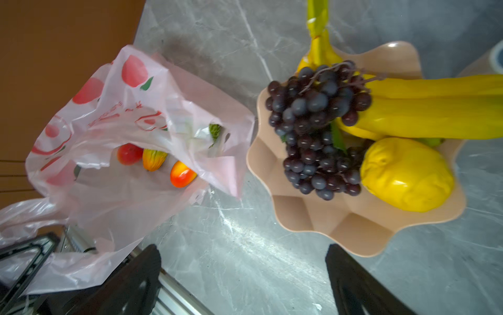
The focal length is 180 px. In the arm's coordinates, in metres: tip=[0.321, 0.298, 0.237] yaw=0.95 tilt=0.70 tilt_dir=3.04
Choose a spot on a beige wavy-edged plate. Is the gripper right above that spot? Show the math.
Beige wavy-edged plate: pixel (359, 221)
Spot straight below the gripper: (293, 207)
Gap right in the image ≈ 0.083 m
Gap up in the image ≈ -0.013 m
Image right, in the arm's axes = (cos(yaw), sin(yaw)) = (cos(0.95), sin(0.95)) = (0.582, 0.813)
Image up, in the arm's axes = (-sin(yaw), cos(yaw)) = (-0.813, 0.582)
Move = gap right × image right + gap up × image up = 0.083 × (0.582, 0.813) + (-0.013) × (-0.813, 0.582) = (0.059, 0.060) m
Goal = tip + move = (0.321, 0.298) + (0.059, 0.060) = (0.380, 0.358) m
Length of the move = √(0.059² + 0.060²) = 0.084 m
Lined up (within 0.02 m)? 0.084 ≥ 0.02, so no
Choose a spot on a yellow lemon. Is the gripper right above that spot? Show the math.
Yellow lemon: pixel (406, 172)
Spot straight below the gripper: (293, 207)
Gap right in the image ≈ 0.116 m
Gap up in the image ≈ 0.045 m
Image right, in the arm's axes = (cos(yaw), sin(yaw)) = (cos(0.95), sin(0.95)) = (0.582, 0.813)
Image up, in the arm's axes = (-sin(yaw), cos(yaw)) = (-0.813, 0.582)
Move = gap right × image right + gap up × image up = 0.116 × (0.582, 0.813) + 0.045 × (-0.813, 0.582) = (0.031, 0.120) m
Goal = tip + move = (0.321, 0.298) + (0.031, 0.120) = (0.352, 0.418) m
Length of the move = √(0.031² + 0.120²) = 0.124 m
Lined up (within 0.02 m)? 0.124 ≥ 0.02, so no
